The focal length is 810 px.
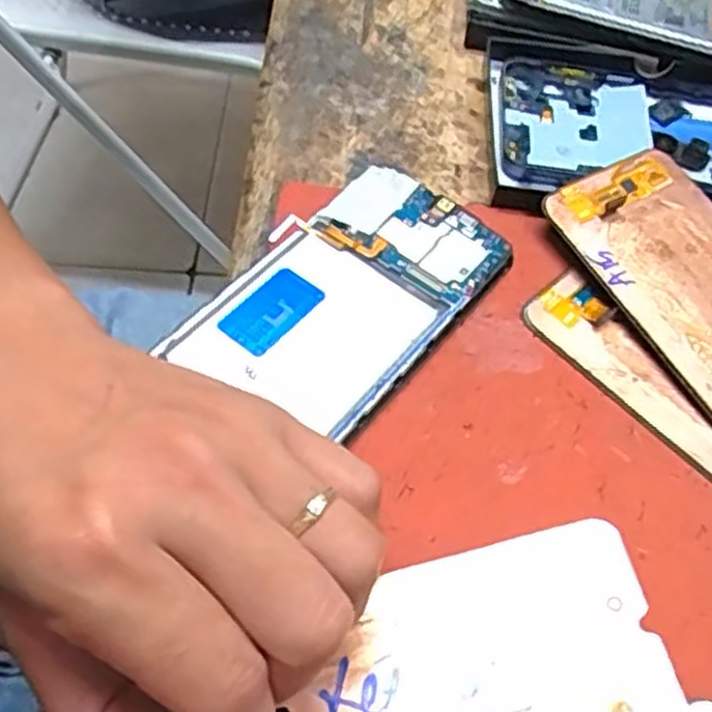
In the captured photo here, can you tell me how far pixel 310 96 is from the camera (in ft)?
1.241

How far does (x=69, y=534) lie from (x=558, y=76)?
1.038 ft

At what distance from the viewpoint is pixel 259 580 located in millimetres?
192

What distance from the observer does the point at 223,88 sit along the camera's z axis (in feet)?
4.469

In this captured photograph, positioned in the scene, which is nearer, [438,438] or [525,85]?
[438,438]

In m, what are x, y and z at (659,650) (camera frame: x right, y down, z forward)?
(0.090, 0.087, 0.230)

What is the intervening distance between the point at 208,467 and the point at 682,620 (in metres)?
0.162

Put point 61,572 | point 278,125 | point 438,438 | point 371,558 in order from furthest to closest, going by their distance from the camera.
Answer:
point 278,125
point 438,438
point 371,558
point 61,572

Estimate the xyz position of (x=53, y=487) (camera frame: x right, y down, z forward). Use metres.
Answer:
(-0.066, 0.029, 0.190)

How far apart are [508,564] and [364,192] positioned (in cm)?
16.2

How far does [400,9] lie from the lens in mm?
418

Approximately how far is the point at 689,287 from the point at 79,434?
0.232m

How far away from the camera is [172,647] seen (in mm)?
182

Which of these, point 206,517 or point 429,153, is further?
point 429,153

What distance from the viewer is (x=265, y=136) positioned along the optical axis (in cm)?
36.4

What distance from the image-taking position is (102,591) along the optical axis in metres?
0.179

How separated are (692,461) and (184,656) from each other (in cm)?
18.9

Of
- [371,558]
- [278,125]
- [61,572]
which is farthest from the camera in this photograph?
[278,125]

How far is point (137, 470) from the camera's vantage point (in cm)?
19.1

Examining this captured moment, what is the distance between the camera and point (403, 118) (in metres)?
0.376

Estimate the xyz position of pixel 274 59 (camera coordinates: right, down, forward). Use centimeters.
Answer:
(-3.7, -13.9, 38.8)
